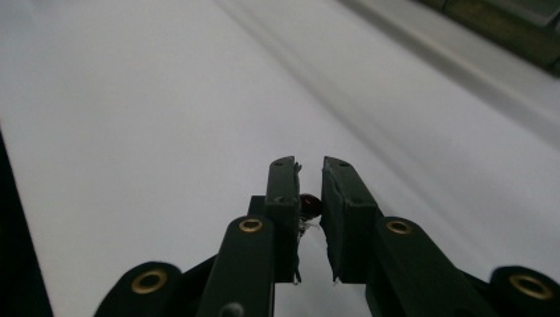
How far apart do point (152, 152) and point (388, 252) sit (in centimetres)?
15.1

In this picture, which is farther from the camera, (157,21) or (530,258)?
(157,21)

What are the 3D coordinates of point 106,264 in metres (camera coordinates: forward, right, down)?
(0.146, -0.088, 0.054)

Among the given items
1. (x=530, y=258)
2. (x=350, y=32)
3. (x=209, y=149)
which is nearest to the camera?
(x=530, y=258)

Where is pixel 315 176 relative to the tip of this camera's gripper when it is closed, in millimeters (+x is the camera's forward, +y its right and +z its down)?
(38, 10, 1)

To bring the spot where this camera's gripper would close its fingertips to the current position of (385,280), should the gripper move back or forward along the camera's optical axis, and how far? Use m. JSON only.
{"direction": "back", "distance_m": 0.046}

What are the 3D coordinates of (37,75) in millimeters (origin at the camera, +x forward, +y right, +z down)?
(219, -185, -64)

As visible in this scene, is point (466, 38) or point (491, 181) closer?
point (491, 181)

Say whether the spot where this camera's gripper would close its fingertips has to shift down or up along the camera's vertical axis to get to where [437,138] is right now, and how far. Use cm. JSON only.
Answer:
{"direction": "up", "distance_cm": 2.0}

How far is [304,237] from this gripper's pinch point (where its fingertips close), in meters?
0.030

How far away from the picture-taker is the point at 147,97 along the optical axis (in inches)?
7.62

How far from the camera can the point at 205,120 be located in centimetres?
17.8

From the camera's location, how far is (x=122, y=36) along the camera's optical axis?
227mm

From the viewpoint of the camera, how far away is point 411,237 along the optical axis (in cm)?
6.6

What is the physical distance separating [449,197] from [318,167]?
0.212 feet

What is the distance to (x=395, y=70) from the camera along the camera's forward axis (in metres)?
0.175

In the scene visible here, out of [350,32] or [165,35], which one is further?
[165,35]

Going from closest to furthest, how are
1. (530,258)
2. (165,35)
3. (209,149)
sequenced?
(530,258) < (209,149) < (165,35)

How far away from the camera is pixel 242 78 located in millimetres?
189

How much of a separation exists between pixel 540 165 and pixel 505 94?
44mm

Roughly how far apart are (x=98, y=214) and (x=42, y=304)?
47 mm

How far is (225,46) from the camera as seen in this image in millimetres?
205

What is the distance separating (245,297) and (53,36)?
0.293m

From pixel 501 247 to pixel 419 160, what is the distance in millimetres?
51

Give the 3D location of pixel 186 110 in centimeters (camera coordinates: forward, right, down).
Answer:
(18.3, -5.9, -3.1)

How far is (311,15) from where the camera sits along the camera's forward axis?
0.207 meters

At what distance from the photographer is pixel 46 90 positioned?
21.0cm
